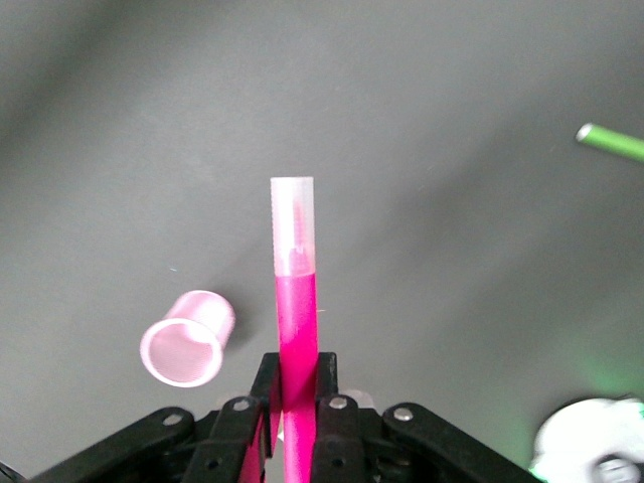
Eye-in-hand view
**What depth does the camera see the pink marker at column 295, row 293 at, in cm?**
14.1

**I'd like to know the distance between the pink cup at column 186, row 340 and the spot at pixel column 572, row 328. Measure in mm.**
547

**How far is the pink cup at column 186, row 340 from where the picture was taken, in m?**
0.507

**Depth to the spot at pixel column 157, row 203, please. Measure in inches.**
19.8

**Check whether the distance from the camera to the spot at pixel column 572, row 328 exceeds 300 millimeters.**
yes

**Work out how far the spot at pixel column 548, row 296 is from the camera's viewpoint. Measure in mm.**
554

